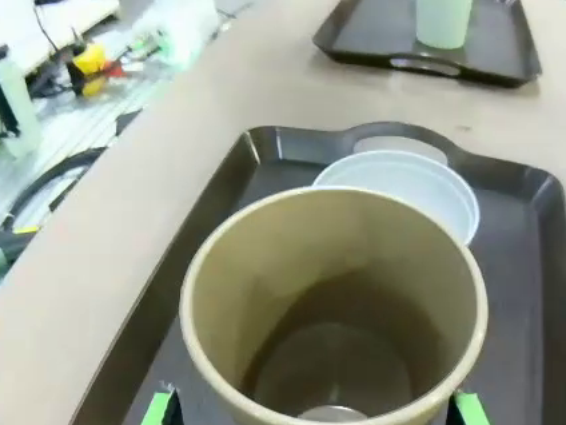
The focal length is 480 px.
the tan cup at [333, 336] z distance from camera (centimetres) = 18
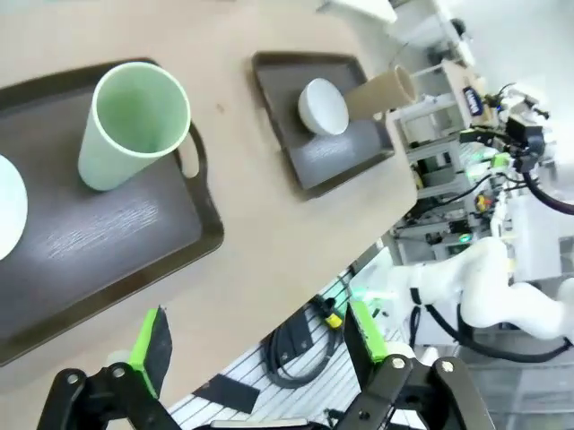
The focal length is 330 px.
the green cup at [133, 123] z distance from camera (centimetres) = 32
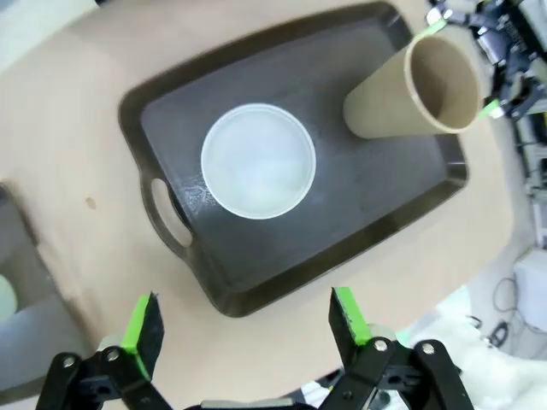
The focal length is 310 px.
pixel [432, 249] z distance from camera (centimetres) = 41
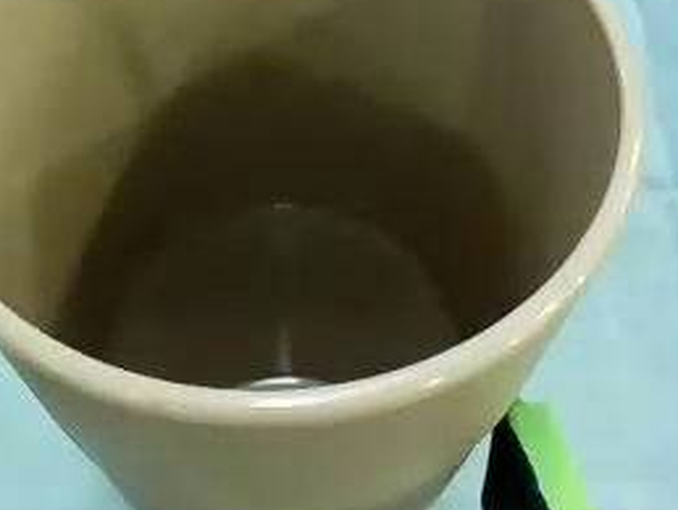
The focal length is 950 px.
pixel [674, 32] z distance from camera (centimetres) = 33
